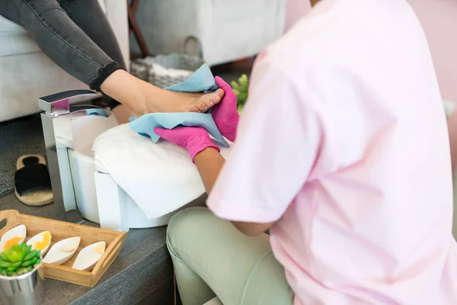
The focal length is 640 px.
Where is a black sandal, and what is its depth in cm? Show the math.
Location: (33, 181)
Opposite edges: (27, 155), (38, 206)
Size in the image = sqrt((38 - 27)^2 + (206 - 155)^2) = 52 px
Real size: about 17.1 cm
Depth = focal length * real size / size in the image = 640 * 17.1 / 52 = 210.5 cm
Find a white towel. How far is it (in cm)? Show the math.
Location: (148, 170)
Opposite edges: (95, 141), (199, 196)
Size in the image = sqrt((199 - 95)^2 + (196 - 141)^2) = 118 px
Real size: about 32.3 cm
Depth = focal length * real size / size in the image = 640 * 32.3 / 118 = 175.2 cm
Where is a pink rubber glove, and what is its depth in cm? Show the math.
Location: (226, 111)
Opposite edges: (222, 78), (229, 140)
Size in the image = sqrt((229 - 222)^2 + (140 - 78)^2) = 62 px
Real size: about 18.1 cm
Depth = focal length * real size / size in the image = 640 * 18.1 / 62 = 186.8 cm
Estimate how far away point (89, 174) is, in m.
1.849
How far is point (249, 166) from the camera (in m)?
1.318
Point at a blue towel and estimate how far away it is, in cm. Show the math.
Location: (183, 117)
Opposite edges: (142, 135), (218, 88)
Size in the image = sqrt((218 - 142)^2 + (135 - 88)^2) = 89 px
Real size: about 25.7 cm
Depth = focal length * real size / size in the image = 640 * 25.7 / 89 = 184.8 cm
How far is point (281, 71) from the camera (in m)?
1.270
